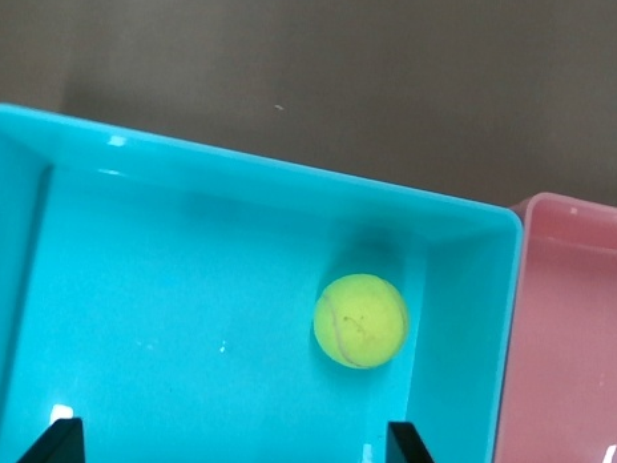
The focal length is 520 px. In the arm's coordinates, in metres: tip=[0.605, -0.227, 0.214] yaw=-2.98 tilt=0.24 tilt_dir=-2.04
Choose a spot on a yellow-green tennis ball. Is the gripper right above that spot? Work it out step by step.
Yellow-green tennis ball: pixel (361, 322)
Spot straight below the gripper: (215, 350)
Gap right in the image: about 0.093 m
Gap up in the image: about 0.021 m
Image right, in the arm's axes = (cos(yaw), sin(yaw)) = (cos(-2.98), sin(-2.98)) = (-0.987, -0.161)
Image up, in the arm's axes = (-sin(yaw), cos(yaw)) = (0.161, -0.987)
Move = gap right * image right + gap up * image up = 0.093 * (-0.987, -0.161) + 0.021 * (0.161, -0.987) = (-0.088, -0.036) m
New position = tip + move = (0.605, -0.227) + (-0.088, -0.036) = (0.517, -0.263) m
Length of the move = sqrt((-0.088)^2 + (-0.036)^2) = 0.095 m
Lined up (within 0.02 m)? 0.095 >= 0.02, so no
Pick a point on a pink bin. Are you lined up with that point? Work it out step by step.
Pink bin: pixel (597, 426)
Spot straight below the gripper: (215, 350)
Gap right in the image: about 0.321 m
Gap up in the image: about -0.076 m
Image right, in the arm's axes = (cos(yaw), sin(yaw)) = (cos(-2.98), sin(-2.98)) = (-0.987, -0.161)
Image up, in the arm's axes = (-sin(yaw), cos(yaw)) = (0.161, -0.987)
Move = gap right * image right + gap up * image up = 0.321 * (-0.987, -0.161) + (-0.076) * (0.161, -0.987) = (-0.329, 0.023) m
New position = tip + move = (0.605, -0.227) + (-0.329, 0.023) = (0.276, -0.204) m
Length of the move = sqrt((-0.329)^2 + 0.023^2) = 0.330 m
Lined up (within 0.02 m)? 0.330 >= 0.02, so no
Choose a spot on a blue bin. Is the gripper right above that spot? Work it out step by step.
Blue bin: pixel (133, 277)
Spot straight below the gripper: (215, 350)
Gap right in the image: about -0.058 m
Gap up in the image: about 0.054 m
Image right, in the arm's axes = (cos(yaw), sin(yaw)) = (cos(-2.98), sin(-2.98)) = (-0.987, -0.161)
Image up, in the arm's axes = (-sin(yaw), cos(yaw)) = (0.161, -0.987)
Move = gap right * image right + gap up * image up = -0.058 * (-0.987, -0.161) + 0.054 * (0.161, -0.987) = (0.066, -0.044) m
New position = tip + move = (0.605, -0.227) + (0.066, -0.044) = (0.671, -0.271) m
Length of the move = sqrt(0.066^2 + (-0.044)^2) = 0.079 m
Lined up (within 0.02 m)? 0.079 >= 0.02, so no
